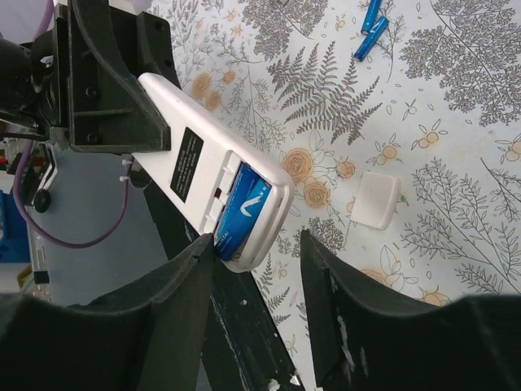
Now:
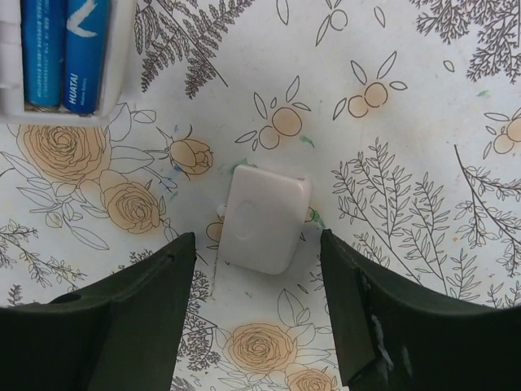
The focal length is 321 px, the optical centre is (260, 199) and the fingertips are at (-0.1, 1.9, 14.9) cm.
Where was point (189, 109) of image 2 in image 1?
[347, 149]
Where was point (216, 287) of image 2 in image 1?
[347, 240]
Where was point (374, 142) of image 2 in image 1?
[433, 158]
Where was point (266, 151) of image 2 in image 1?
[379, 166]
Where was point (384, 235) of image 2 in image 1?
[445, 211]
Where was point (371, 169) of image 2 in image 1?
[433, 172]
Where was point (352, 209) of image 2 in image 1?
[424, 195]
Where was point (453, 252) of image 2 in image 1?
[496, 224]
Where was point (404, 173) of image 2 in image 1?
[453, 174]
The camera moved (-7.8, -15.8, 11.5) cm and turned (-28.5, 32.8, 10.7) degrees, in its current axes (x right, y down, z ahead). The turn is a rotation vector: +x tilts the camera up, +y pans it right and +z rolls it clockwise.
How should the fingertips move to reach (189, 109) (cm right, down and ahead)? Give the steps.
In image 1: (347, 149)
Lens distortion: small
Corrected for the turn = (347, 149) rotated by (28.5, -32.8, -10.7) degrees = (119, -55)
Shift in y = -55 - 109 = -164 px
Pixels from centre = -55 - 199 = -254 px
Depth = (focal length × move down - pixels from centre × move ahead) / shift = (321 × (-15.8) - (-254) × 11.5) / (-164) = (-5071.8 - (-2921)) / (-164) = -2150.8 / (-164) = 13.1 cm
Right of the camera = (x - centre x) × depth / focal length = (189 - 260) × 13.1 / 321 = -2.9 cm
Down from the camera = (y - centre y) × depth / focal length = (109 - 199) × 13.1 / 321 = -3.7 cm
Offset = (right, down, depth) - fingertips = (-2.9, -3.7, 13.1) - (-0.1, 1.9, 14.9) = (-2.8, -5.6, -1.8) cm
Would closing now pinch that exact spot? no
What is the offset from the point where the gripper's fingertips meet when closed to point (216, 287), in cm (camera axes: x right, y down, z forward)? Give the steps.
In image 1: (347, 240)
Lens distortion: small
Corrected for the turn = (347, 240) rotated by (28.5, -32.8, -10.7) degrees = (144, 70)
Shift in y = 70 - 287 = -217 px
Pixels from centre = 70 - 199 = -129 px
Depth = (focal length × move down - pixels from centre × move ahead) / shift = (321 × (-15.8) - (-129) × 11.5) / (-217) = (-5071.8 - (-1483.5)) / (-217) = -3588.3 / (-217) = 16.5 cm
Right of the camera = (x - centre x) × depth / focal length = (216 - 260) × 16.5 / 321 = -2.3 cm
Down from the camera = (y - centre y) × depth / focal length = (287 - 199) × 16.5 / 321 = 4.5 cm
Offset = (right, down, depth) - fingertips = (-2.3, 4.5, 16.5) - (-0.1, 1.9, 14.9) = (-2.2, 2.6, 1.6) cm
Would closing now pinch that exact spot? no
